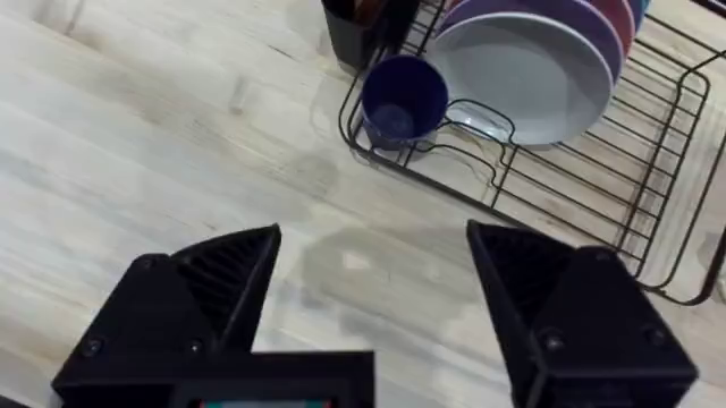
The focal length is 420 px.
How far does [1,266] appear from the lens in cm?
42.8

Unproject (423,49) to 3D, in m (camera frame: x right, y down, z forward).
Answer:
(0.065, -0.175, 0.487)

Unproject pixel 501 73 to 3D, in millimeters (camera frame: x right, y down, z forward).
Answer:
(132, -124, 409)

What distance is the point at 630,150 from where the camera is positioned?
0.507 metres

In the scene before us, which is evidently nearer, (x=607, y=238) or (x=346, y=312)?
(x=346, y=312)

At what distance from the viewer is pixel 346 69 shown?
0.478 meters

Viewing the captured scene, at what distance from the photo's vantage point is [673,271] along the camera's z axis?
45.2 cm

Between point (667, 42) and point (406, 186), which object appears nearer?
point (406, 186)

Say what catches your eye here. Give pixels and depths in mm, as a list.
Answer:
- navy cup (404, 101): 444 mm
- rack (567, 180): 495 mm

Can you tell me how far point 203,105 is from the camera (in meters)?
0.459

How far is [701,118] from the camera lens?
522mm

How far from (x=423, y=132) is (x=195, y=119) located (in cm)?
25.0

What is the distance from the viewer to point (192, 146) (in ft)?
1.493

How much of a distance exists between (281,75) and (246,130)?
75 millimetres

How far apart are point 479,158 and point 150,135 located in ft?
1.213

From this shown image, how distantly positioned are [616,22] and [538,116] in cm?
12.1

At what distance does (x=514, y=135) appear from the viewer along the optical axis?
0.467 m
